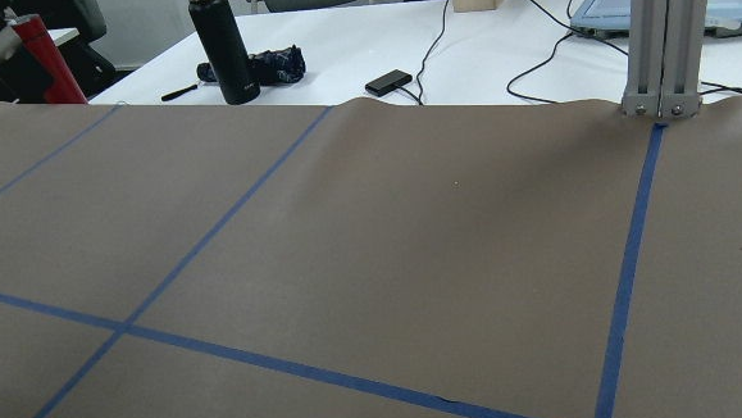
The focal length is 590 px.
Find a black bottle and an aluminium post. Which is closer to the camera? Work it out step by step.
Black bottle: at (221, 35), depth: about 104.9 cm
Aluminium post: at (665, 32), depth: about 53.2 cm
Depths: 53.2 < 104.9
Closer: aluminium post
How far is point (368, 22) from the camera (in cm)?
133.1
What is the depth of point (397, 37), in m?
1.216
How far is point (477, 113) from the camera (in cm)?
68.1
